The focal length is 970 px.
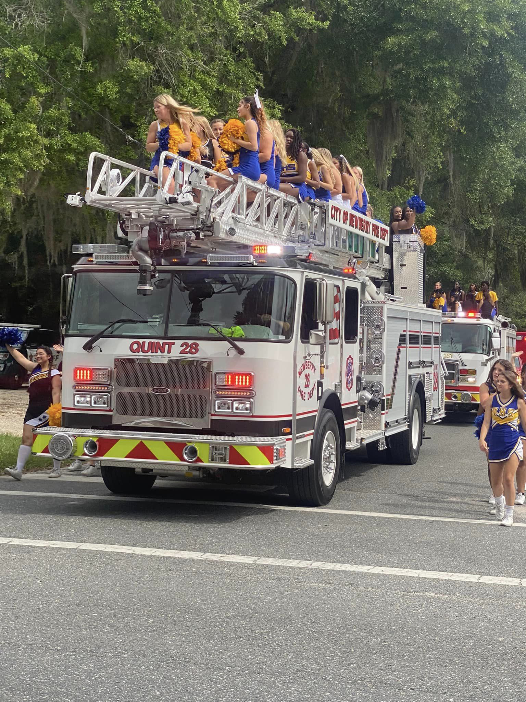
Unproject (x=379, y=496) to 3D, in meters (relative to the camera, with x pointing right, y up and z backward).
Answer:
(1.26, -1.56, -10.41)

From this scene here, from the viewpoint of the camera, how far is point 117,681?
441 centimetres

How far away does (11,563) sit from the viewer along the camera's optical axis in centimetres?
676

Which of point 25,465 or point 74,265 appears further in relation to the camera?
point 25,465

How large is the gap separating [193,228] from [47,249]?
576 inches

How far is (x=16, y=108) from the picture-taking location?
56.7 feet

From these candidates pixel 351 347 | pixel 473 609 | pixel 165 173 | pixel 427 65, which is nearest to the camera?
pixel 473 609

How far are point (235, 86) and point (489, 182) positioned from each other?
9894 millimetres

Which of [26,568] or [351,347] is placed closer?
[26,568]

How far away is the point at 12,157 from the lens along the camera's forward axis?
51.1 ft

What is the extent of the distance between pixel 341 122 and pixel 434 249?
11.7 meters

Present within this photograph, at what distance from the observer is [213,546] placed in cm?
748

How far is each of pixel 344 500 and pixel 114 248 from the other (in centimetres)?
350

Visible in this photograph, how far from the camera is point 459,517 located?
9219 millimetres

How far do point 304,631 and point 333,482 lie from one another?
4.45 metres

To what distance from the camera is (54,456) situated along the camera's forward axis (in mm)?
8609

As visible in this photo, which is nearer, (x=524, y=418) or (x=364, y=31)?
(x=524, y=418)

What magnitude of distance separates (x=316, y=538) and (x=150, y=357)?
2178mm

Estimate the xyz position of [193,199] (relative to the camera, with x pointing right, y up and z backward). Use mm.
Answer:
(-596, 1306, -8344)

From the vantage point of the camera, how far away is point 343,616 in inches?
221

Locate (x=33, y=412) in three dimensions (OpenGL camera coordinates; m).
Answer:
(-2.58, -0.69, -10.86)

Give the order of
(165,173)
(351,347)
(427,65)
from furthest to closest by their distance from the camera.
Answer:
(427,65) → (351,347) → (165,173)

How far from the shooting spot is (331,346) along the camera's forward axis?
991 cm
